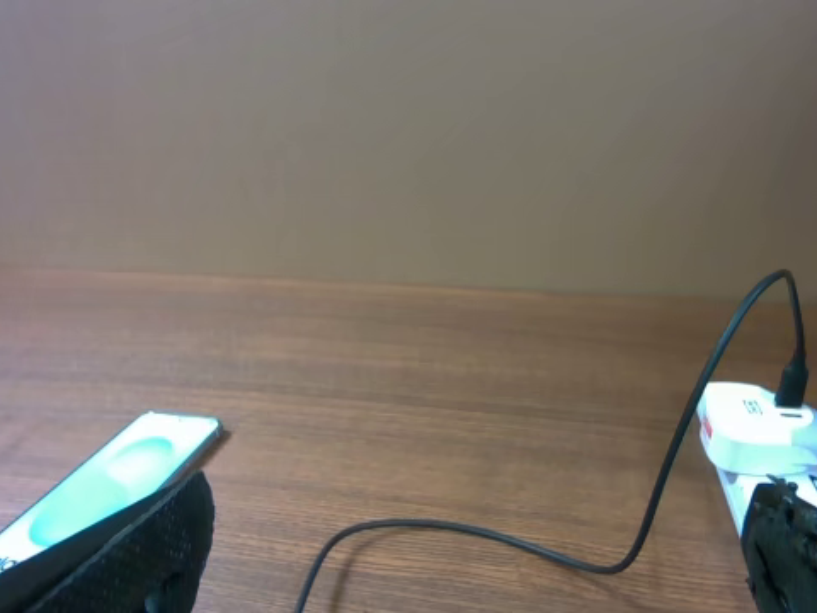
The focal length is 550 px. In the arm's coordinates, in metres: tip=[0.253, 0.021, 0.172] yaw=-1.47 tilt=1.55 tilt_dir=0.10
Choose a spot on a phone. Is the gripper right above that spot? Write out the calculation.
Phone: at (150, 452)
Where the gripper would land: below the picture
Offset right in the picture ~ -0.226 m
Offset up in the picture ~ 0.223 m
Picture right, in the arm's axes = (cos(yaw), sin(yaw)) = (cos(-1.47), sin(-1.47)) = (0.101, -0.995)
Picture up, in the arm's axes = (-sin(yaw), cos(yaw)) = (0.995, 0.101)
Move = offset right * picture right + offset up * picture up = -0.226 * (0.101, -0.995) + 0.223 * (0.995, 0.101) = (0.199, 0.247) m
Goal = tip + move = (0.253, 0.021) + (0.199, 0.247) = (0.452, 0.268) m
Length of the move = sqrt(0.199**2 + 0.247**2) = 0.317 m
Lined up (within 0.02 m)? 0.317 >= 0.02, so no
